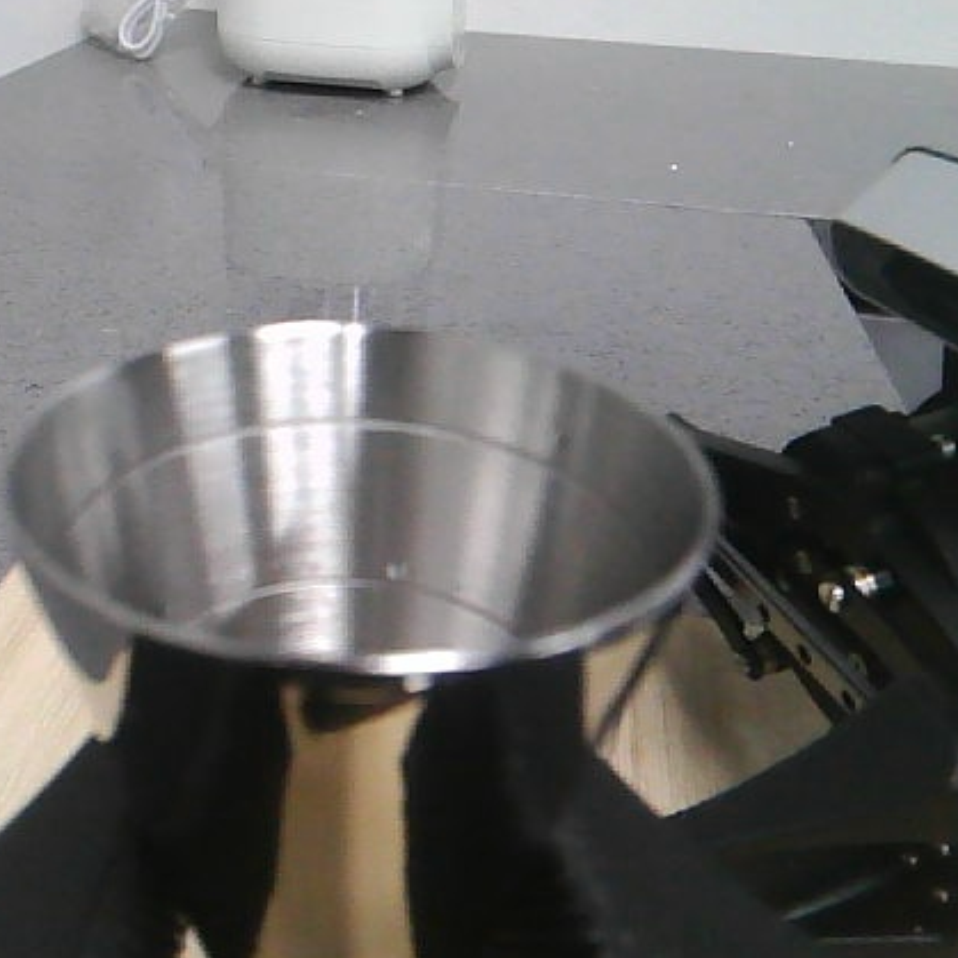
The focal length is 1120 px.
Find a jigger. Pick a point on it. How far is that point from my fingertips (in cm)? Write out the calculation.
Where the fingertips would meet: pixel (333, 727), depth ≈ 11.6 cm
Jigger: pixel (344, 549), depth ≈ 10.0 cm
Forward = object depth - fingertip depth = 10.0 - 11.6 = -1.6 cm
Right of the fingertips ≈ 0.1 cm
Down from the fingertips ≈ -2.0 cm
Total distance = √(forward² + right² + down²) = √((-1.6)² + 0.1² + (-2.0)²) = 2.6 cm
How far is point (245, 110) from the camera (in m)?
0.89
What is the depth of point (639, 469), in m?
0.08
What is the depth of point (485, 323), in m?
0.55
